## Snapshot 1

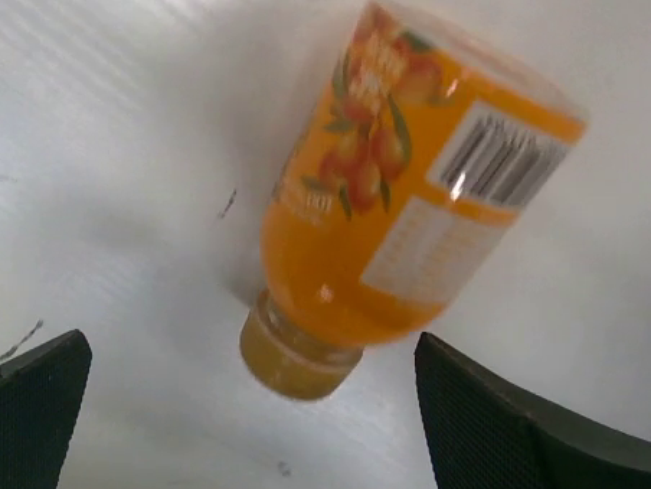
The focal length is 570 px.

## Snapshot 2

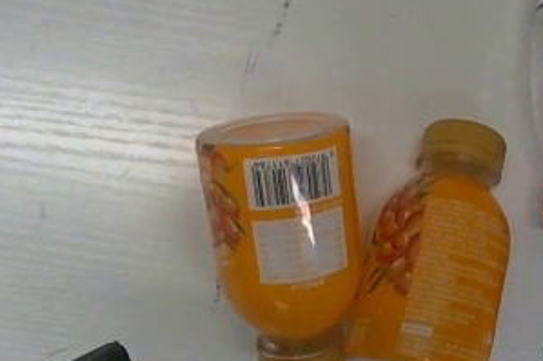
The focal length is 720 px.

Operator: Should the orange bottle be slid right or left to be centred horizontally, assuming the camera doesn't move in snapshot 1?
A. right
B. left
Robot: B.
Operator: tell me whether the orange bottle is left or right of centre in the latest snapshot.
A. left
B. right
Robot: B.
